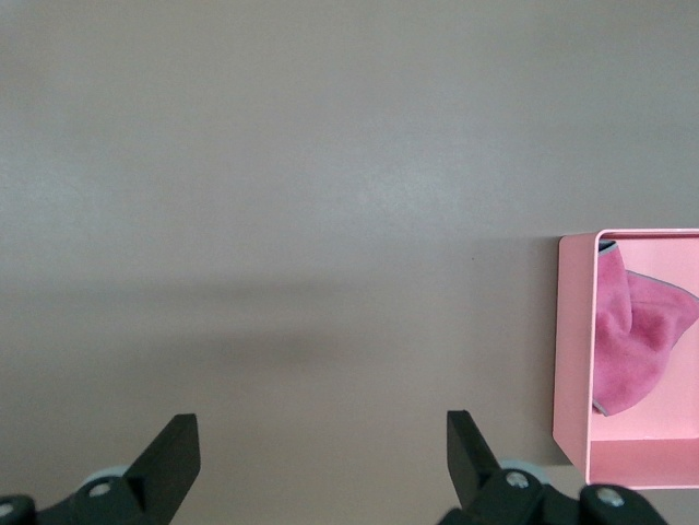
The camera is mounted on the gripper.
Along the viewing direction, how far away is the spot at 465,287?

Around 0.590 m.

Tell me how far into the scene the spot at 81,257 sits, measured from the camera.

Around 0.574 m.

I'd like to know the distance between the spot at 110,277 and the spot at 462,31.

Around 0.583 m.

